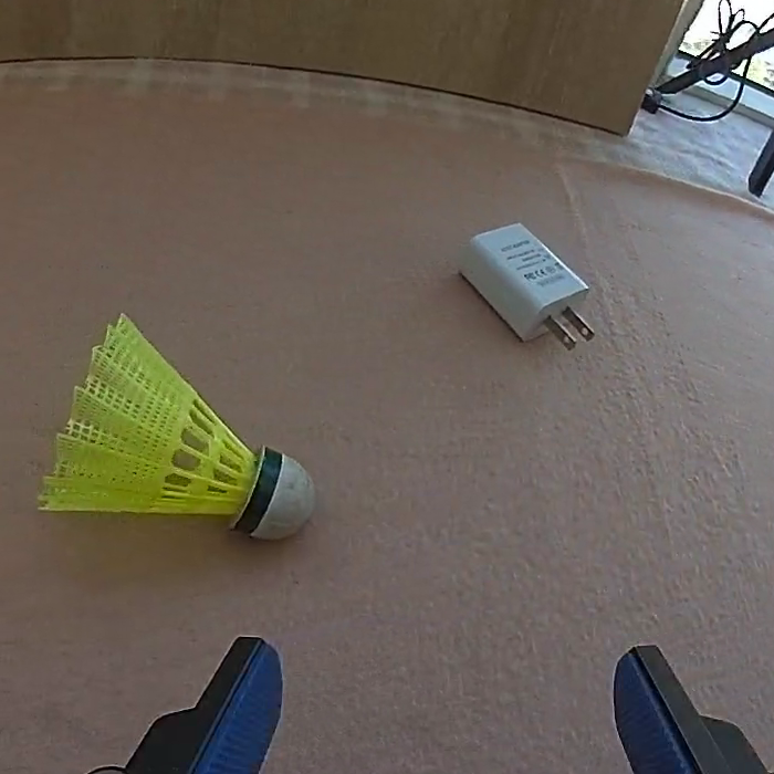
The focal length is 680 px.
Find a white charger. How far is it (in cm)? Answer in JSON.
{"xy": [527, 284], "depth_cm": 27.4}
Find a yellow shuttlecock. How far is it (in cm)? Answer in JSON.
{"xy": [140, 443], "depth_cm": 16.6}
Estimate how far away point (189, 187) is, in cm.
28.2
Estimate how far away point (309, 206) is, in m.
0.296
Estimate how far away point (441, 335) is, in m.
0.276
